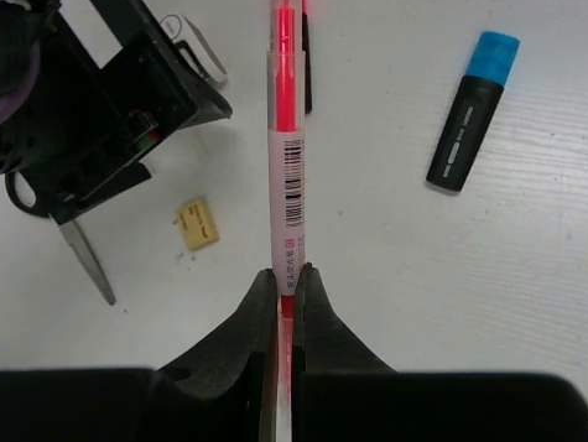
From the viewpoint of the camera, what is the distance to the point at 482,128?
1.012 feet

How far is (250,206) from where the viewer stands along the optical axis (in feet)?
1.189

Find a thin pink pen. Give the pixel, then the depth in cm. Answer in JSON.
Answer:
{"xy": [286, 139], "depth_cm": 12.8}

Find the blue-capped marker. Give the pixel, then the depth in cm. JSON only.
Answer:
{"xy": [472, 112], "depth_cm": 30.9}

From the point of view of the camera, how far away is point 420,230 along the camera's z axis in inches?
12.76

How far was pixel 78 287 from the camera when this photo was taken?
1.309ft

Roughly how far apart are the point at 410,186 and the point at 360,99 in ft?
0.237

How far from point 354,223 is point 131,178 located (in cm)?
16.3

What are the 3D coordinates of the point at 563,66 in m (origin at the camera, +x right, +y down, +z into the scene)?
(0.175, -0.100, 0.309)

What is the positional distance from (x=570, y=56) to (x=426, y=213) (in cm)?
13.7

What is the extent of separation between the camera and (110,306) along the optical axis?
1.274 ft

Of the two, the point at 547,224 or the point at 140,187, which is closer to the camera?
the point at 547,224

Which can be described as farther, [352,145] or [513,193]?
[352,145]

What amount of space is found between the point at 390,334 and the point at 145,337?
0.185m

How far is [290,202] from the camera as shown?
132 mm

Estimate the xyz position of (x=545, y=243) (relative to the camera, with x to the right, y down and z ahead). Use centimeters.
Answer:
(15.8, 1.4, 30.1)

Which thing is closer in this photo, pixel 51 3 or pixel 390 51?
pixel 51 3

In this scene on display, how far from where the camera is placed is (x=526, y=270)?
30.2 centimetres

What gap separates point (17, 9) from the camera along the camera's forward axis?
0.151 m
